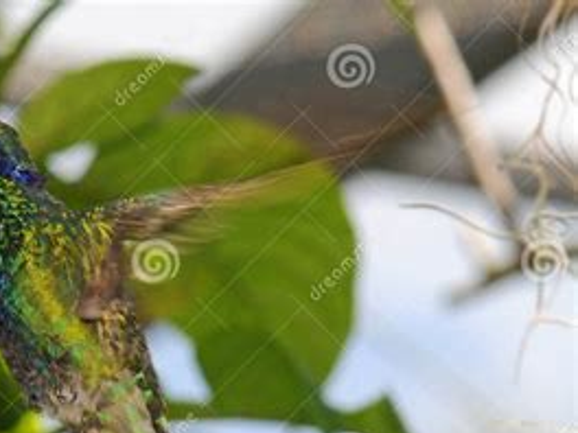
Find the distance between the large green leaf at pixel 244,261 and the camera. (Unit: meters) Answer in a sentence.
The scene depth at the large green leaf at pixel 244,261 is 0.588m.
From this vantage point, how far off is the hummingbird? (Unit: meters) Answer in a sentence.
The camera sees the hummingbird at a depth of 0.522m.
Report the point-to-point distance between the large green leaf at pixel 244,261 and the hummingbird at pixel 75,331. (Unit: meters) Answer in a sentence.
The distance of the large green leaf at pixel 244,261 from the hummingbird at pixel 75,331 is about 0.078m.
